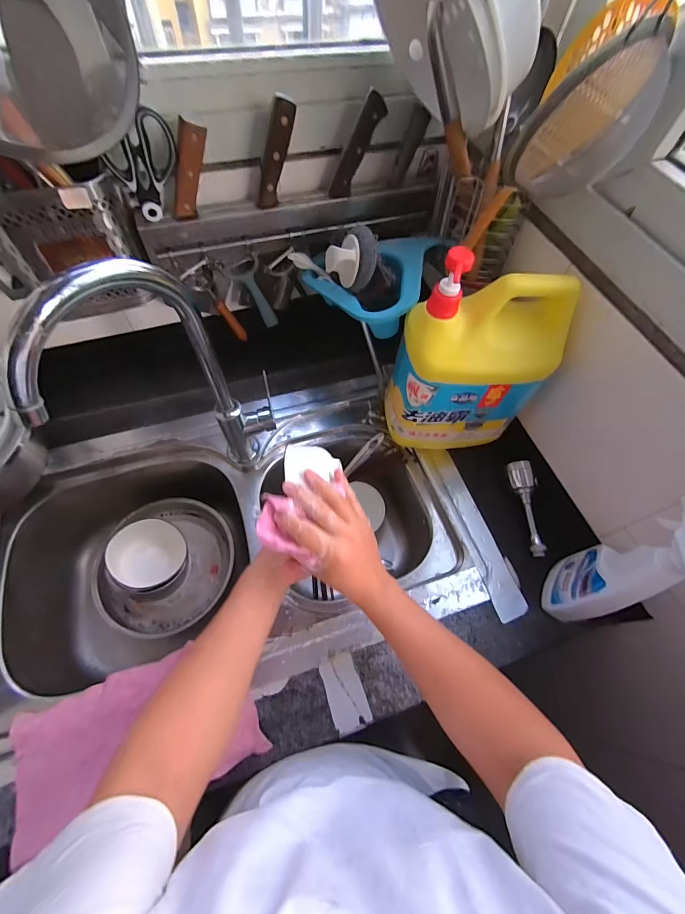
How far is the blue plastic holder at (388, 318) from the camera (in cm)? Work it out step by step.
Edges: (439, 239), (374, 337)
Real size ≈ 18.7 cm
Size in pixels = sqrt((439 - 374)^2 + (337 - 239)^2) = 118 px
Focal length ≈ 370 px
Depth = focal length * real size / size in pixels = 370 * 18.7 / 118 = 58.6 cm
